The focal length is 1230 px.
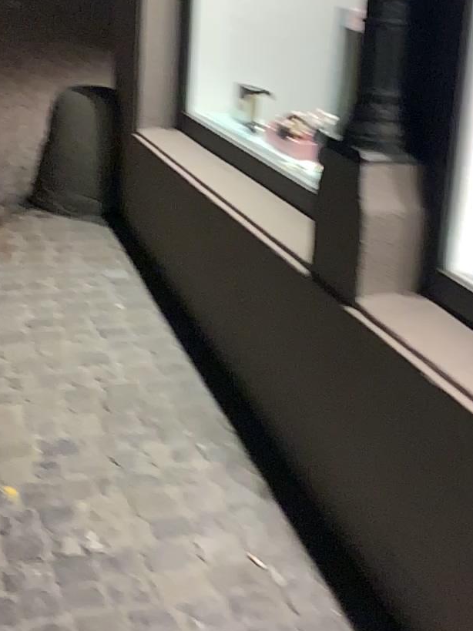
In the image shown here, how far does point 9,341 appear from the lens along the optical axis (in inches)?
139

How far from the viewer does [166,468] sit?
2.88 metres

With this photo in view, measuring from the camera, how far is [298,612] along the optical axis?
2361mm

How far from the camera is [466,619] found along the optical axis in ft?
6.78

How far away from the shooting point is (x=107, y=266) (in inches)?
163

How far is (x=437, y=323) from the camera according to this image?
241 centimetres

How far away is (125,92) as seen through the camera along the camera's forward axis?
442 centimetres

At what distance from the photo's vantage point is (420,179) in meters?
2.48

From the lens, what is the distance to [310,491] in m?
2.75
